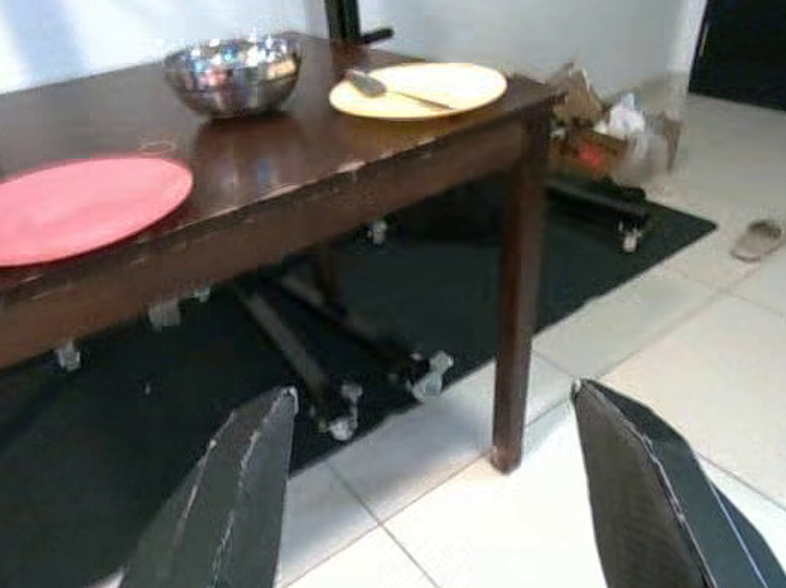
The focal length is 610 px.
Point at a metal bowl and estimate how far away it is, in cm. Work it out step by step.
Pixel: (225, 78)
Edge pixels: (167, 81), (296, 74)
Size in pixels = √((296 - 167)² + (81 - 74)²) = 129 px
Actual size ≈ 14.2 cm
Depth = focal length × actual size / size in pixels = 610 × 14.2 / 129 = 67.1 cm
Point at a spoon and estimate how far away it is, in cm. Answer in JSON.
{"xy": [369, 86], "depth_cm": 71.7}
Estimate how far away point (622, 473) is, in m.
0.089
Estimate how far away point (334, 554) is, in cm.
93.1
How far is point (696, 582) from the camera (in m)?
0.068
